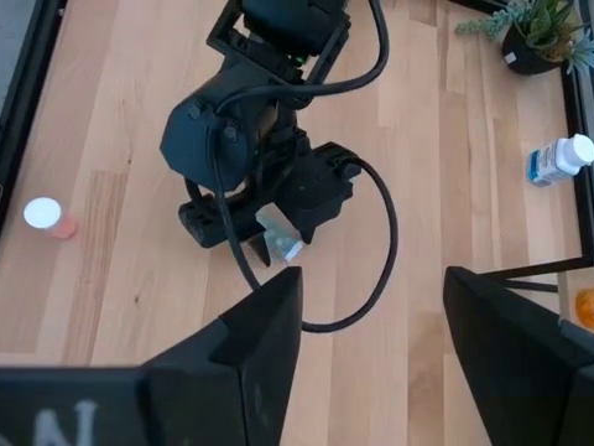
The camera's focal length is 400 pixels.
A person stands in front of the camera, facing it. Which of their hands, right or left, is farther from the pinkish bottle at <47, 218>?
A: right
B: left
B: left

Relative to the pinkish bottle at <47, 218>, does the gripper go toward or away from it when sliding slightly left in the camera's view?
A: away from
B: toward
B: toward

